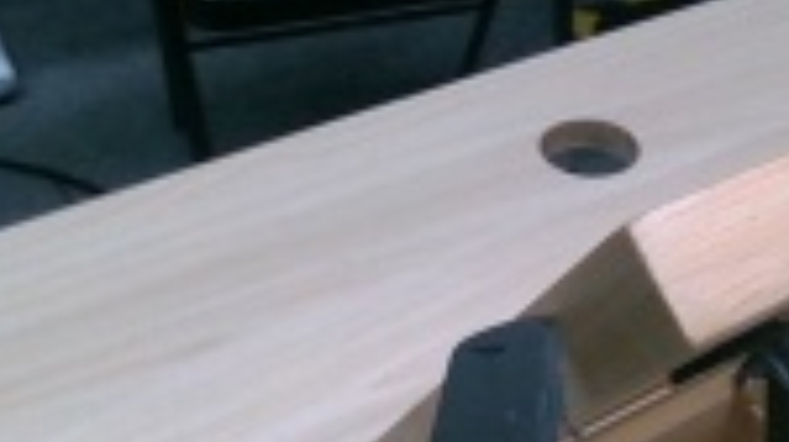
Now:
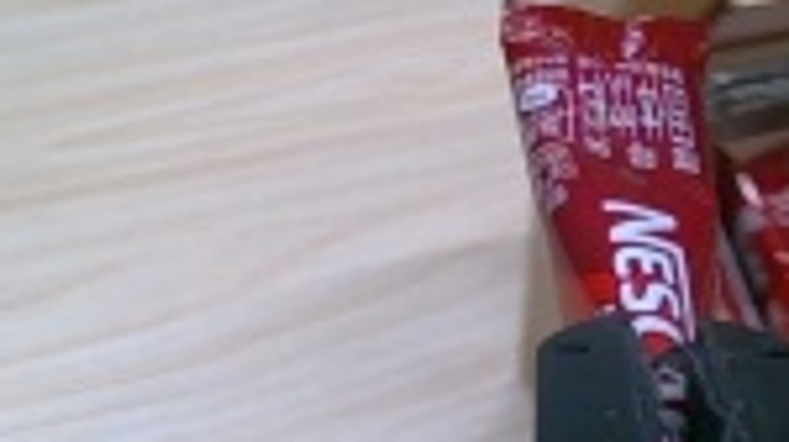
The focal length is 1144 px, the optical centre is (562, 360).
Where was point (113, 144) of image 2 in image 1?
out of view
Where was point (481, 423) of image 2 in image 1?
out of view
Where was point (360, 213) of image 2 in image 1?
out of view
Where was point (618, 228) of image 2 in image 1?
out of view
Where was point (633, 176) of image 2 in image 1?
out of view
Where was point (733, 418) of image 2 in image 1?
on the gripper
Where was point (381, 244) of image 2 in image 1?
out of view
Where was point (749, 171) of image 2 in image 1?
out of view
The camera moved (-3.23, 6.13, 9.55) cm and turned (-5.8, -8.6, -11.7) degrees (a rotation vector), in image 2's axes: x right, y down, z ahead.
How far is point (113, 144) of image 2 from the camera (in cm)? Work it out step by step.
In image 1: out of view, so can't triangulate
Estimated depth ~ 30.2 cm
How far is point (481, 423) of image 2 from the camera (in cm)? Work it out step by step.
In image 1: out of view, so can't triangulate
Estimated depth ~ 25.7 cm
